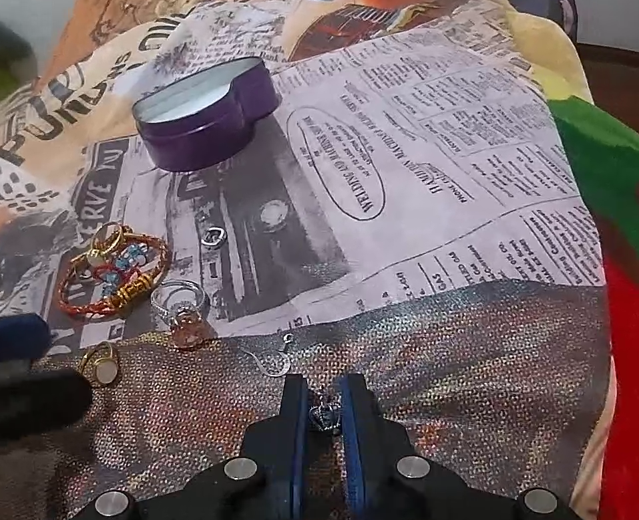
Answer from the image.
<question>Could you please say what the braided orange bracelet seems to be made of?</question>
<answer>It seems to be made of woven thread or cord.</answer>
<question>Camera distance of the small silver charm at pixel 324,415? Roughly is fine. Tell me briefly.</question>
<answer>115 mm from the camera.</answer>
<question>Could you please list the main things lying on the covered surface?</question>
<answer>Purple container, rings, braided bracelet, other small jewelry</answer>
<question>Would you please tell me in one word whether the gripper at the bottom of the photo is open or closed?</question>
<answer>Open</answer>
<question>dist the point at pixel 274,359 to the small silver charm at pixel 324,415? Roughly is fine. Tell me briefly.</question>
<answer>~26 mm</answer>
<question>Which is nearer to us in this shot, the spot at 9,395 or the spot at 511,357? Tell me briefly.</question>
<answer>Looks like the spot at 9,395.</answer>
<question>closest to cam between the point at pixel 274,359 and the spot at 575,197? Tell me briefly.</question>
<answer>The point at pixel 274,359 is in front.</answer>
